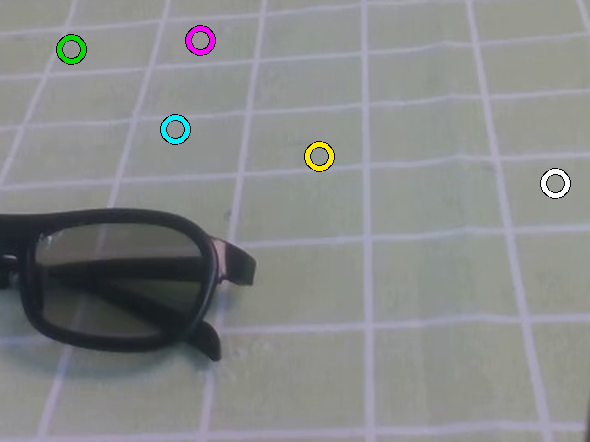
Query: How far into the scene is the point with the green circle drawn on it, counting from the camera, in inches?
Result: It's 17.9 inches away.
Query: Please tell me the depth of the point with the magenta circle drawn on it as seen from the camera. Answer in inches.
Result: About 17.7 inches from the camera.
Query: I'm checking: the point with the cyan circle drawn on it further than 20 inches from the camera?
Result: no
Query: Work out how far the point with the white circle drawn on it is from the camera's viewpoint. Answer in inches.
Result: Maybe 13.7 inches.
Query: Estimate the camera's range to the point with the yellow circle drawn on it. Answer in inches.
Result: Close to 14.8 inches.
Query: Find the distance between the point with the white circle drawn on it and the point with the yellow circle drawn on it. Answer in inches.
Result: approx 3.6 inches
